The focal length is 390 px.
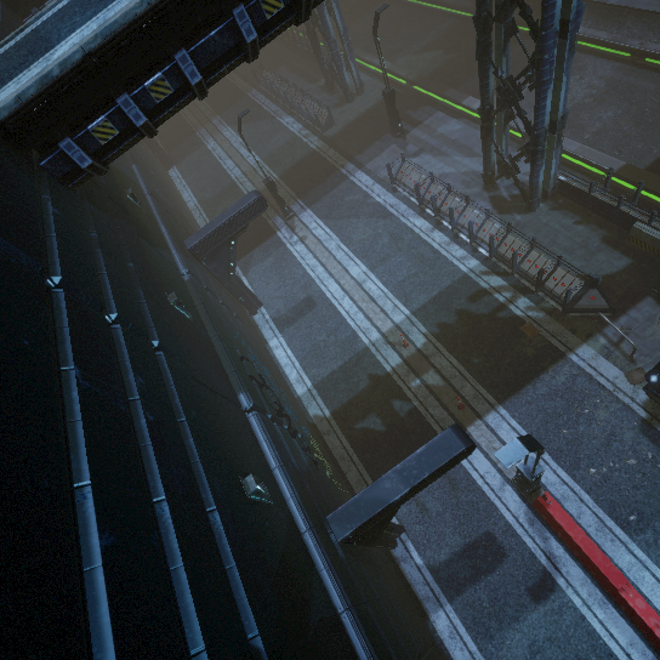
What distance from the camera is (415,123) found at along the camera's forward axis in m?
22.2

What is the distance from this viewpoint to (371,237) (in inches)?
750

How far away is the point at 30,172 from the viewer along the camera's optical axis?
707 centimetres

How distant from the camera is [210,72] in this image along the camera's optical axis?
8401 mm

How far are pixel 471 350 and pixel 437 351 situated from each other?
1228mm

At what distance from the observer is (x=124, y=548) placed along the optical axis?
3.28 metres

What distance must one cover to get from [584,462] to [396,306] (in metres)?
8.64

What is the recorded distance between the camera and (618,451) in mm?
11021

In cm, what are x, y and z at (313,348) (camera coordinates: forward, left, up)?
(1696, 70, -87)

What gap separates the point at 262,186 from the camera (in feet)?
80.8

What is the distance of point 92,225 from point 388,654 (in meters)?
9.87

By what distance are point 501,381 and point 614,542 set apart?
539 centimetres

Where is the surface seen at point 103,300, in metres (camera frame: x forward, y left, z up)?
(6.44, 3.69, 0.46)

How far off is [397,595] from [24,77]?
1294 cm

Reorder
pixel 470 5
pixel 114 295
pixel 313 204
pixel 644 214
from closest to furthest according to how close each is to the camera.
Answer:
1. pixel 114 295
2. pixel 644 214
3. pixel 313 204
4. pixel 470 5

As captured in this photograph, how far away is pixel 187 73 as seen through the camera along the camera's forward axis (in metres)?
7.68

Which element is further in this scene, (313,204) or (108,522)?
(313,204)

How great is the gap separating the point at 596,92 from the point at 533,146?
33.0 feet

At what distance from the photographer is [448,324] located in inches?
596

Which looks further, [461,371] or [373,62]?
[373,62]

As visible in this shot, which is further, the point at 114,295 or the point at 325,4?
the point at 325,4

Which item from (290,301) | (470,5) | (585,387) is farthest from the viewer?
(470,5)

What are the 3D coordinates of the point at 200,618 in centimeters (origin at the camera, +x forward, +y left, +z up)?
(347, 120, -268)
